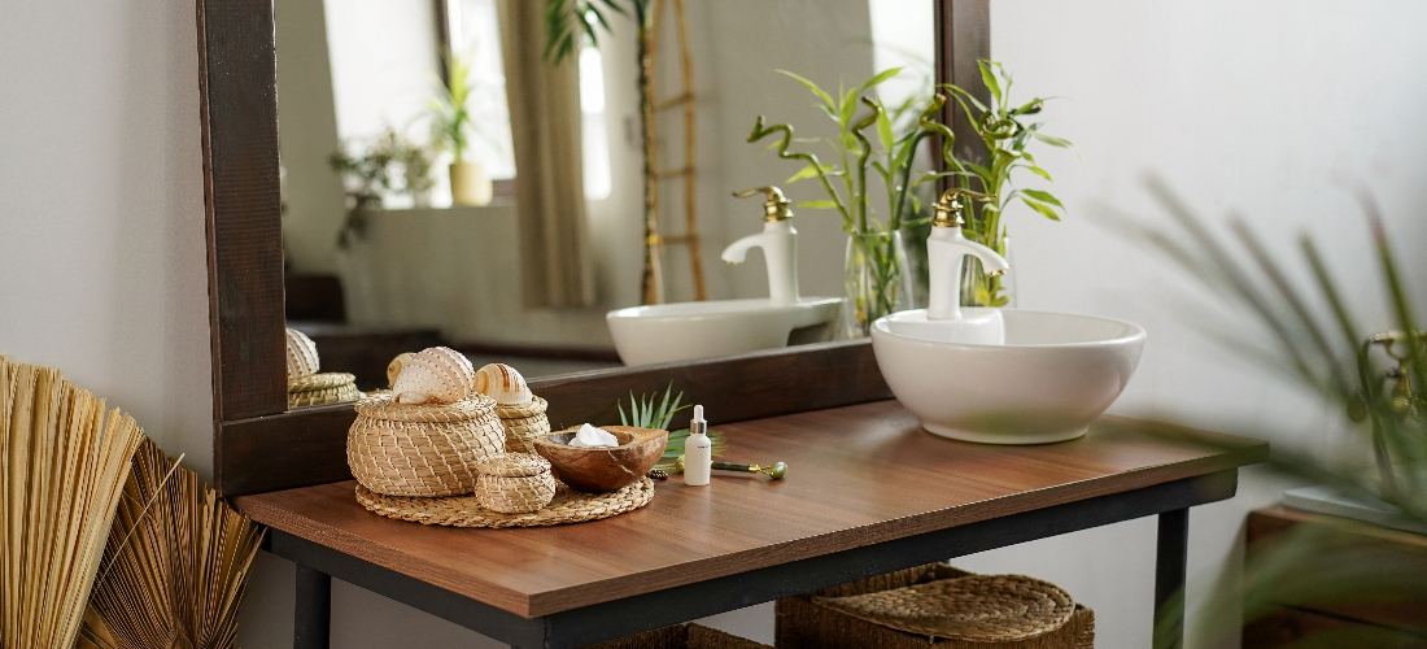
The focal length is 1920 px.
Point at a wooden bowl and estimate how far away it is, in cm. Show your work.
Location: (602, 458)
Endpoints: (536, 451), (662, 452)
Size in the image = sqrt((662 - 536)**2 + (452 - 451)**2) = 126 px
Physical size ~ 14.9 cm
Depth = focal length * physical size / size in the image = 1920 * 14.9 / 126 = 227.0 cm
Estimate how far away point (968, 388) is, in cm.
256.9
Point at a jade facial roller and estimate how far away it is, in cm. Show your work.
Location: (743, 467)
Endpoints: (673, 464), (786, 471)
Size in the image = sqrt((786 - 673)**2 + (471 - 464)**2) = 113 px
Physical size ~ 14.2 cm
Depth = focal length * physical size / size in the image = 1920 * 14.2 / 113 = 241.3 cm
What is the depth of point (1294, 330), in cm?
129.7
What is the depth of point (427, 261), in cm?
253.1
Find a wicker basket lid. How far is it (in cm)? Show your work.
Location: (965, 606)
Endpoints: (814, 601), (1073, 609)
Size in the image = sqrt((1073 - 814)**2 + (609 - 601)**2) = 259 px
Physical size ~ 38.2 cm
Depth = focal length * physical size / size in the image = 1920 * 38.2 / 259 = 283.2 cm
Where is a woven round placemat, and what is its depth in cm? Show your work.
Location: (488, 518)
Endpoints: (357, 501), (651, 499)
Size in the image = sqrt((651 - 357)**2 + (501 - 499)**2) = 294 px
Physical size ~ 34.0 cm
Depth = focal length * physical size / size in the image = 1920 * 34.0 / 294 = 222.0 cm
